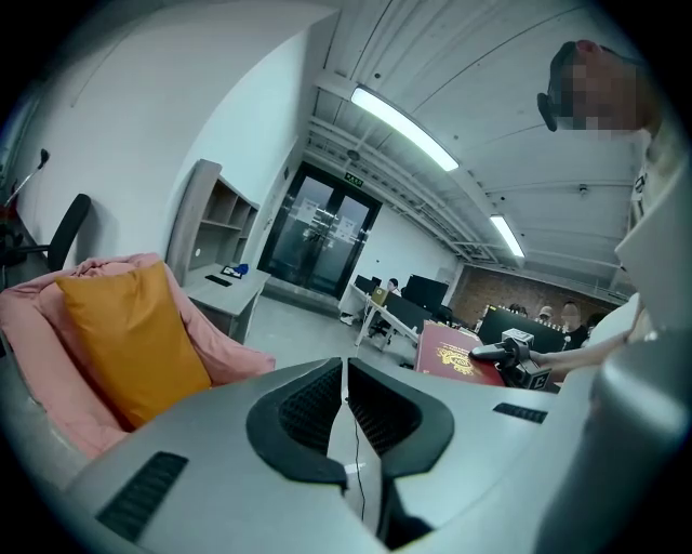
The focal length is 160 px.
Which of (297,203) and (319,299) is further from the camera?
(319,299)

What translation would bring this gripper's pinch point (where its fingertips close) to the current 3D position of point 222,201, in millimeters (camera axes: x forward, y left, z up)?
(914, 955, 647)

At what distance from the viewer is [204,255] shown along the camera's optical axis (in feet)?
3.591

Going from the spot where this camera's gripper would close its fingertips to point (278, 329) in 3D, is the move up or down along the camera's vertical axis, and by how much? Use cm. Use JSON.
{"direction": "down", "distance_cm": 66.5}

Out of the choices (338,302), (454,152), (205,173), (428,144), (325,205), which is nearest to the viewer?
(205,173)

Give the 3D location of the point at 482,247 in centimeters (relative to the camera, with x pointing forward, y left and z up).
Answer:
(309.6, -317.0, 72.5)

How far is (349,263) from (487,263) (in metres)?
3.478

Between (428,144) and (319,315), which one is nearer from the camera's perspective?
(428,144)

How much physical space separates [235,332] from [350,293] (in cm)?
234.8

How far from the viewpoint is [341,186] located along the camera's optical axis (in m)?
2.952

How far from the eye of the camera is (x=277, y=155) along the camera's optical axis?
166.7cm

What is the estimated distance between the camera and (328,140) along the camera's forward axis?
203.0cm

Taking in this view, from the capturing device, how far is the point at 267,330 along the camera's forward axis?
2025 mm

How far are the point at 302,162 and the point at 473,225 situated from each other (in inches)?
137.85

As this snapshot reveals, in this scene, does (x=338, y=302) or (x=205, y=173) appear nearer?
(x=205, y=173)

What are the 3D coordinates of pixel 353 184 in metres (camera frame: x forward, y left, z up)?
(2.958, -0.156, 1.851)

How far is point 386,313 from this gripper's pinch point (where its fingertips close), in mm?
1893

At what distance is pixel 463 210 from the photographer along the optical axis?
2.392 metres

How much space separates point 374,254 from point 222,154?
3.017m

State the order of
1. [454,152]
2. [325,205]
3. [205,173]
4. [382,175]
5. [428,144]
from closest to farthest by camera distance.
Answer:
1. [205,173]
2. [428,144]
3. [454,152]
4. [382,175]
5. [325,205]

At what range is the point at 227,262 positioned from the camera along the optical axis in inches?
56.80

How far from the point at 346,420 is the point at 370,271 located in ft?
8.795

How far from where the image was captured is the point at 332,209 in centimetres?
301.1

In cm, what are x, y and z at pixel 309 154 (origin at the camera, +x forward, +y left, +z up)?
(236.9, 60.0, 212.2)

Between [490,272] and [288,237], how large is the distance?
15.211 ft

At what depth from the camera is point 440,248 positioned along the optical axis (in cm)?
388.2

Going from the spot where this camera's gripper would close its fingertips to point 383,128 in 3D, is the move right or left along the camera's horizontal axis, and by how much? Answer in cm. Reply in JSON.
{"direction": "right", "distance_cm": 43.5}
